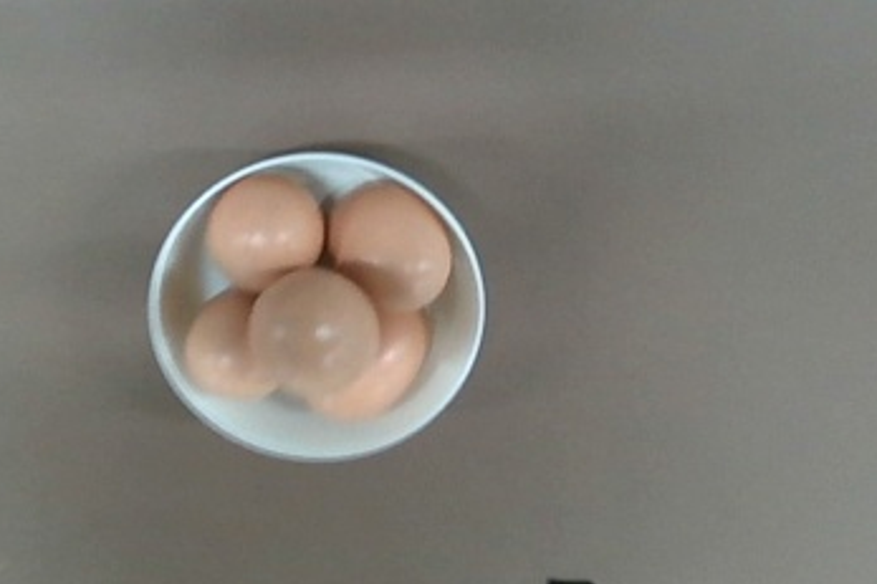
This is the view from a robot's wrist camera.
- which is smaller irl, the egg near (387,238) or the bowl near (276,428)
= egg
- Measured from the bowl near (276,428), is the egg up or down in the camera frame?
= up
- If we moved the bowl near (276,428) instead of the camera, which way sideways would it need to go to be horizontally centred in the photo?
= right
